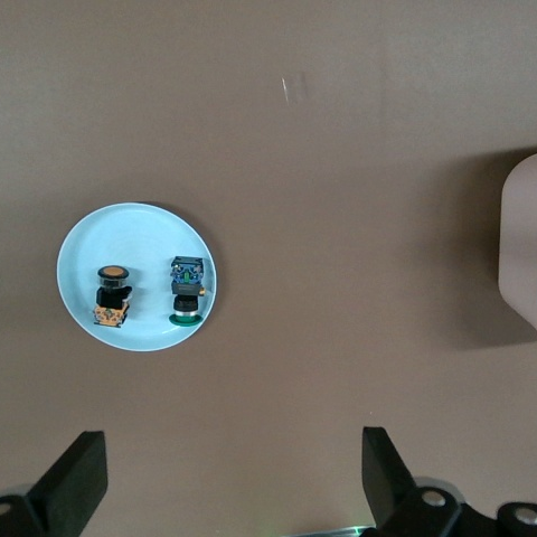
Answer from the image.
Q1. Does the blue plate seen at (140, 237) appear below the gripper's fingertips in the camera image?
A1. no

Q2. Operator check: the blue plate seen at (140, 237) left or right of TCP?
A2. left

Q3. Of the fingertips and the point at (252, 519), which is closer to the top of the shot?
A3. the fingertips

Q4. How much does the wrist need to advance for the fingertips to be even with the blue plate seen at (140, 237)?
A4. 0.351 m

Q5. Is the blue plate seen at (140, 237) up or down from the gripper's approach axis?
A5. up

